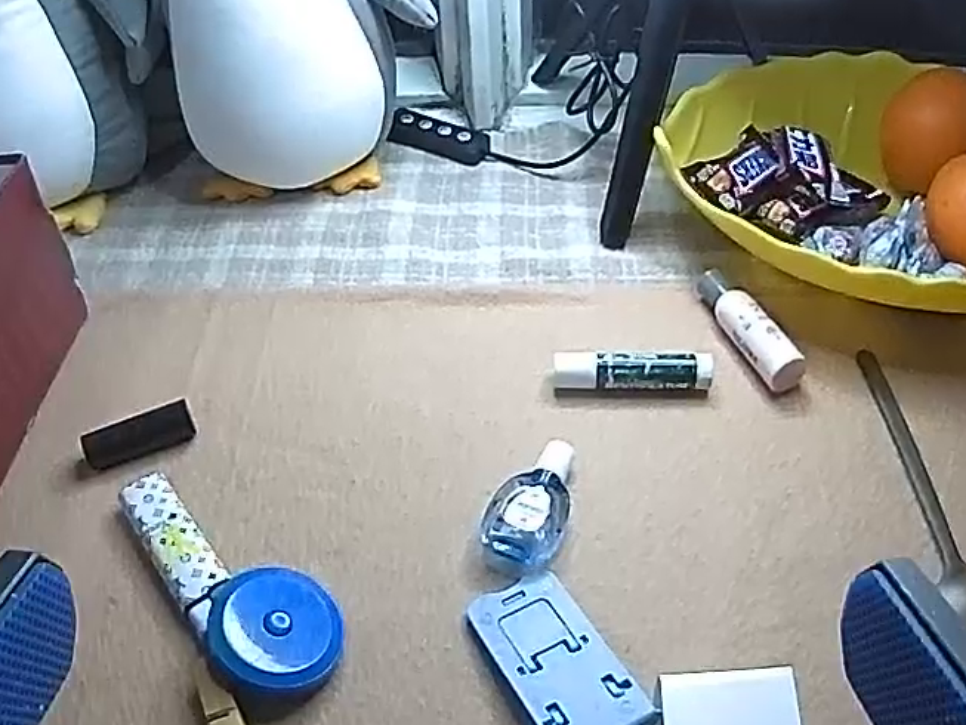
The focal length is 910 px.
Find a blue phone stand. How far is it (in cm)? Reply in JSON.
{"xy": [551, 676], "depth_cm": 29.6}
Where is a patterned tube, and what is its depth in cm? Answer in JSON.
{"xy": [173, 546], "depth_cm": 34.5}
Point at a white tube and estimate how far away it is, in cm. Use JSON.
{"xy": [755, 329], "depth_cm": 40.5}
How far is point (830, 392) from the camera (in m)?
0.396
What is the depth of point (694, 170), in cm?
46.2
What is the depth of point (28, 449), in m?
0.395
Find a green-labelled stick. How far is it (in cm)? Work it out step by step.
Position in the image: (629, 373)
Edges: (549, 375), (713, 375)
Apparent size = 713 - 549 = 164 px
Real size ≈ 7.3 cm
Depth = focal length × real size / apparent size = 910 × 7.3 / 164 = 40.5 cm
